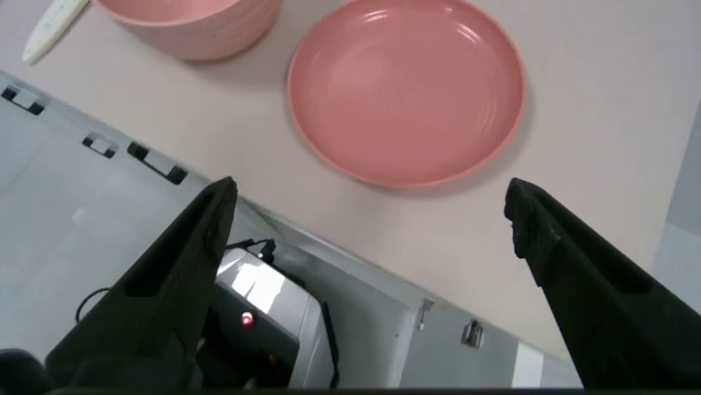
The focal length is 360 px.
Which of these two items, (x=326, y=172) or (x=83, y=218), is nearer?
(x=326, y=172)

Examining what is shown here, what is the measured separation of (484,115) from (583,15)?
0.422 ft

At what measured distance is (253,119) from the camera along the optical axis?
0.919 feet

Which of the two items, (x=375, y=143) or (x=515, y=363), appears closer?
(x=515, y=363)

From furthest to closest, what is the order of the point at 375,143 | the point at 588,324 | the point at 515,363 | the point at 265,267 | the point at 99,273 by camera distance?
the point at 99,273
the point at 265,267
the point at 375,143
the point at 515,363
the point at 588,324

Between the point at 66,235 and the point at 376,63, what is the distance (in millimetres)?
1321

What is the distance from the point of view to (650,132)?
245 millimetres

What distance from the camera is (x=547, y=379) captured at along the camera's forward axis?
0.21 m

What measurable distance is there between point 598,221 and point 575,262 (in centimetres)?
18.1

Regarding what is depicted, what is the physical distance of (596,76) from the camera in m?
0.26

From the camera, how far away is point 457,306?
22.4 cm

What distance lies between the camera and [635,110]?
0.25m

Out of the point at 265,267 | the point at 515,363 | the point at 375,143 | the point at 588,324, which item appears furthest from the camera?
the point at 265,267

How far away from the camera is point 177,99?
29.4 cm

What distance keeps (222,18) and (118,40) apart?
0.16 m

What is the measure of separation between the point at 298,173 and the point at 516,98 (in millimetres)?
163

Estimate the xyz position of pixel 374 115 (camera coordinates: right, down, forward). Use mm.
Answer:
(21, -63, 274)

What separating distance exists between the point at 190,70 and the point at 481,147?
0.805ft

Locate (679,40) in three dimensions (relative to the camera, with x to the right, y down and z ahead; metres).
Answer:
(0.253, -0.119, 0.266)

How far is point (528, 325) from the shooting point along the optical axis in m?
0.21

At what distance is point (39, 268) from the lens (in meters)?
1.16

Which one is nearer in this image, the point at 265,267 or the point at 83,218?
the point at 265,267

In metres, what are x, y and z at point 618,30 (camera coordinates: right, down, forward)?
(0.214, -0.131, 0.274)
